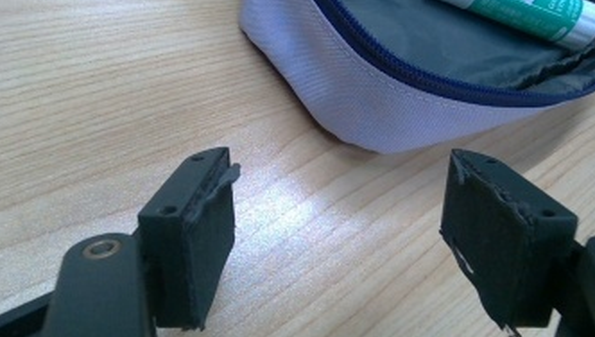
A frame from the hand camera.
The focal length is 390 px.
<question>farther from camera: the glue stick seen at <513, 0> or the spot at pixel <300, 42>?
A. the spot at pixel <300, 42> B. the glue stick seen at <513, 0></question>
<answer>B. the glue stick seen at <513, 0></answer>
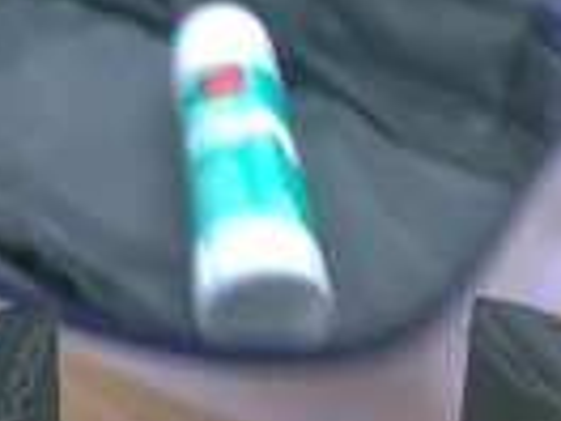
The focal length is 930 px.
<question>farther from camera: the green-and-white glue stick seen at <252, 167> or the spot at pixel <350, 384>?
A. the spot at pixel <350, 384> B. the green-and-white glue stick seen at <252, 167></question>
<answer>B. the green-and-white glue stick seen at <252, 167></answer>
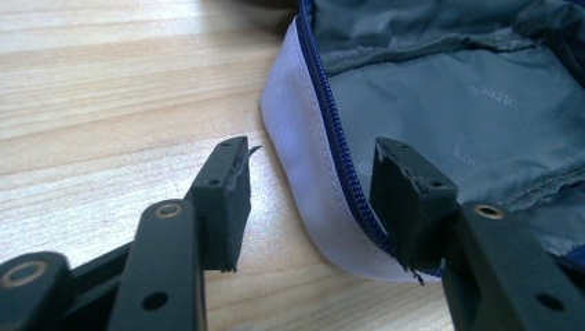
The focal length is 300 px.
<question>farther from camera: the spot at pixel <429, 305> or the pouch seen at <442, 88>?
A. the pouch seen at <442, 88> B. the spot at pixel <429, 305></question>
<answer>A. the pouch seen at <442, 88></answer>
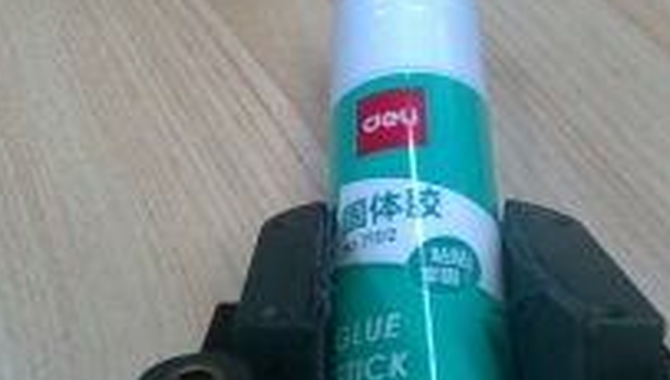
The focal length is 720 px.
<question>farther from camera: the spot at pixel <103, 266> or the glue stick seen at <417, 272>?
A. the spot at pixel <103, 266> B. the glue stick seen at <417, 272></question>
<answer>A. the spot at pixel <103, 266></answer>
